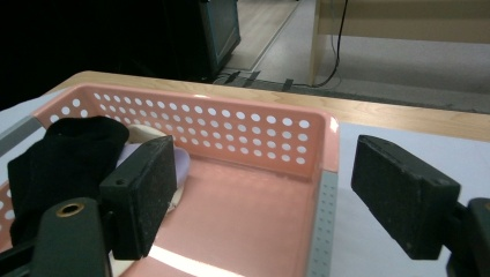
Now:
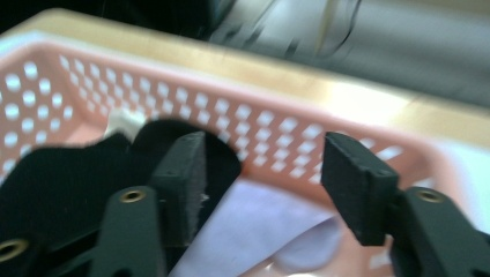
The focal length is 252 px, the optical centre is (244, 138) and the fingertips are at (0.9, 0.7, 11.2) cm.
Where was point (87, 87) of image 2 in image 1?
[111, 110]
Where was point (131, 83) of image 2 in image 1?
[140, 104]
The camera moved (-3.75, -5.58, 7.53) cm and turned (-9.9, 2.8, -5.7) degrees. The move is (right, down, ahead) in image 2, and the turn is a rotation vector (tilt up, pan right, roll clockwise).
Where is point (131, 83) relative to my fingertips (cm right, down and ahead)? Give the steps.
Match in image 1: (140, 104)
Lens distortion: small
With the camera's turn undone = (140, 104) rotated by (9.9, -2.8, 5.7) degrees = (127, 45)
Parallax in y = 45 - 83 = -38 px
Pixels from centre = 45 - 138 = -93 px
Depth = (focal length * move down - pixels from centre * move ahead) / parallax = (252 * (-5.58) - (-93) * 7.53) / (-38) = (-1406.16 - (-700.29)) / (-38) = -705.87 / (-38) = 18.6 cm
Right of the camera = (x - centre x) * depth / focal length = (131 - 244) * 18.6 / 252 = -8.3 cm
Down from the camera = (y - centre y) * depth / focal length = (83 - 138) * 18.6 / 252 = -4.1 cm
Offset = (right, down, depth) - fingertips = (-8.3, -4.1, 18.6) - (0.9, 0.7, 11.2) = (-9.2, -4.8, 7.4) cm
Between the fingers? no
